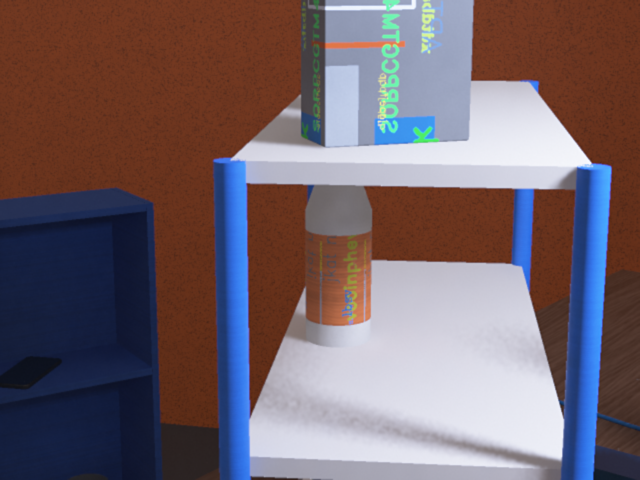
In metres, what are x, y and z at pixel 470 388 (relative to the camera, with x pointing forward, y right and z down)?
(0.698, 0.090, 0.089)

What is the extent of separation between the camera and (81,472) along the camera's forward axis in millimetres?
2310

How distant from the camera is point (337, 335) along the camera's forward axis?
0.770 m

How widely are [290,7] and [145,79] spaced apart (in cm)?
47.2

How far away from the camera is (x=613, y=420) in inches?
42.34

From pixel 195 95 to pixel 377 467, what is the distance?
2.769 metres

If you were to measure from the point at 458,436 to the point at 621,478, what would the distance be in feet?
1.115

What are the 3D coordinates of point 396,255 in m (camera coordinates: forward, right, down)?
(3.259, 0.214, 0.043)

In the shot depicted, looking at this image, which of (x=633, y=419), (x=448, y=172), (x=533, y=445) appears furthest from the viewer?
(x=633, y=419)

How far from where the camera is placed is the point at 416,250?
3.242 m

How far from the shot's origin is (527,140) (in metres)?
0.632

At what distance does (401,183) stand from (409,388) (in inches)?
7.09

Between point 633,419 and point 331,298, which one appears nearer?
point 331,298

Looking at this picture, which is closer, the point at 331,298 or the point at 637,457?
the point at 331,298

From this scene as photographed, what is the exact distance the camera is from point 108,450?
233.3 cm

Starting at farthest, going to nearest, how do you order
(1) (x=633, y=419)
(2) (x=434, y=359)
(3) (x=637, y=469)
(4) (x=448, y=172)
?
(1) (x=633, y=419)
(3) (x=637, y=469)
(2) (x=434, y=359)
(4) (x=448, y=172)

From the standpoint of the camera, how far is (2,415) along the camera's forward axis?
2.199 metres

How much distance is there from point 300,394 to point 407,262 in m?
0.325

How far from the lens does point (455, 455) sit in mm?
602

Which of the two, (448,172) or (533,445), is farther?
(533,445)

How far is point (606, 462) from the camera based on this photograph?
3.075ft

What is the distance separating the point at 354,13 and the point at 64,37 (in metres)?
2.882

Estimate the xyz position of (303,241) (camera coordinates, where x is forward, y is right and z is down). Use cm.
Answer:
(331.2, -4.7, 0.4)
